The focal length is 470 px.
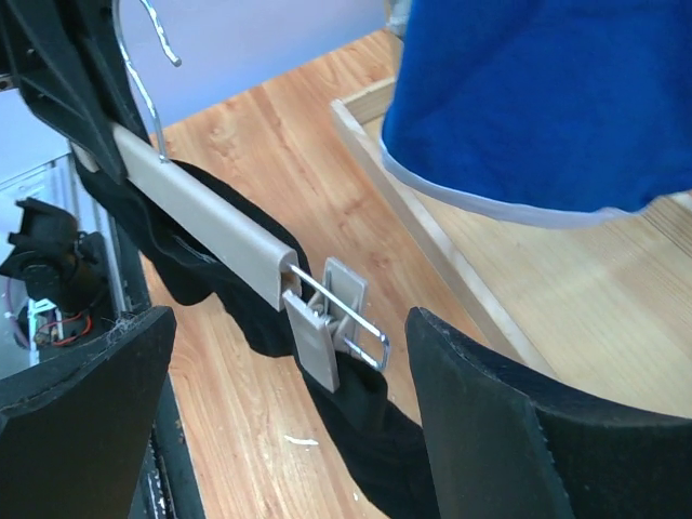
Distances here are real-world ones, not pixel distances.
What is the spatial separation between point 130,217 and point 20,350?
41.3 centimetres

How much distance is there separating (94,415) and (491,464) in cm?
7.6

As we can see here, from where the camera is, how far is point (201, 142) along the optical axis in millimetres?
707

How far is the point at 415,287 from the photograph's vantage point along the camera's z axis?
52.4 centimetres

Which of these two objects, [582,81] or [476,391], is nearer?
[476,391]

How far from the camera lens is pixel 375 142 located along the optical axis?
2.103ft

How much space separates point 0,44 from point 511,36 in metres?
0.258

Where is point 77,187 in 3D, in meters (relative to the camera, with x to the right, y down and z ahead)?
(-0.420, -0.112, 0.690)

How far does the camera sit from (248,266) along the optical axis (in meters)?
0.188

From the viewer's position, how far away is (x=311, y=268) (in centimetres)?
55.5

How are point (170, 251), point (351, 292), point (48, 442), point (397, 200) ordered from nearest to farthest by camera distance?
point (48, 442)
point (351, 292)
point (170, 251)
point (397, 200)

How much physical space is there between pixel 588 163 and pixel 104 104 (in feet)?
0.801

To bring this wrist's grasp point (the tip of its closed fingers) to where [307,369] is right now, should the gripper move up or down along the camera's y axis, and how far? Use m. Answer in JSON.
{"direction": "down", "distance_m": 0.028}

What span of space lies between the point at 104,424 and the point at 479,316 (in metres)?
0.413

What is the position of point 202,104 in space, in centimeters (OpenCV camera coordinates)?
(-24.7, -26.7, 78.0)

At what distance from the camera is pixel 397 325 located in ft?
1.649

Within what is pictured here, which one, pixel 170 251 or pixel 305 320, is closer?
pixel 305 320

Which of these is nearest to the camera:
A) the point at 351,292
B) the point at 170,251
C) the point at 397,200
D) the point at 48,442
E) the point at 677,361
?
the point at 48,442

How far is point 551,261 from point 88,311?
1.779ft

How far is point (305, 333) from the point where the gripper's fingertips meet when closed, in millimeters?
32

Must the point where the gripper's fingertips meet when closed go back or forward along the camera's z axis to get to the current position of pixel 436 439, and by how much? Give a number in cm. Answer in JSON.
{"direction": "back", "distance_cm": 3.2}

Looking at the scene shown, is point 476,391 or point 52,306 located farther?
point 52,306

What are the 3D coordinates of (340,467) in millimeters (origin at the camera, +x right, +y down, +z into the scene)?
(-6, 195, 435)

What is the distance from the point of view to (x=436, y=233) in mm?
496

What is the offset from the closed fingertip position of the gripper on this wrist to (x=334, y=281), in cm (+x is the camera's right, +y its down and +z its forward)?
(1.4, -1.0, 2.6)

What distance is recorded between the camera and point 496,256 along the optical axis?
1.723ft

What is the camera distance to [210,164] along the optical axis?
67.7cm
